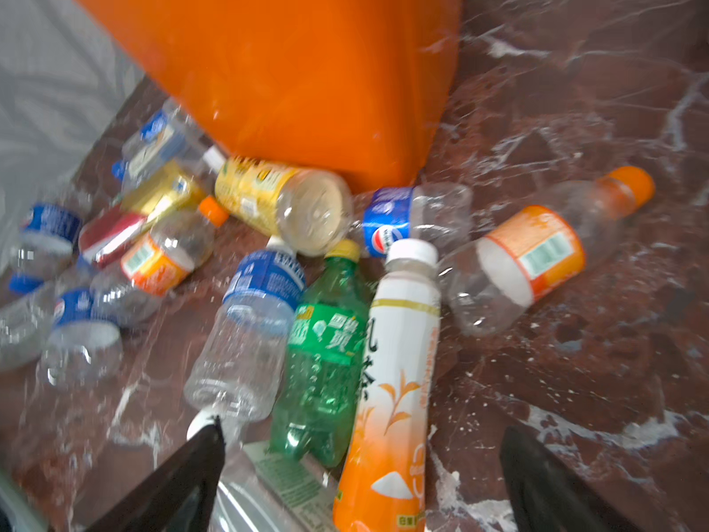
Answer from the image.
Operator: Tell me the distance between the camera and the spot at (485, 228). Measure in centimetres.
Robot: 27.3 centimeters
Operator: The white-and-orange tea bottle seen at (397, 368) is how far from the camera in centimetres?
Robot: 19.5 centimeters
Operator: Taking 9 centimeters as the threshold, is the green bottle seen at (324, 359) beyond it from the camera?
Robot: Yes
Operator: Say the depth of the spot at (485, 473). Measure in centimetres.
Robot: 20.6 centimeters
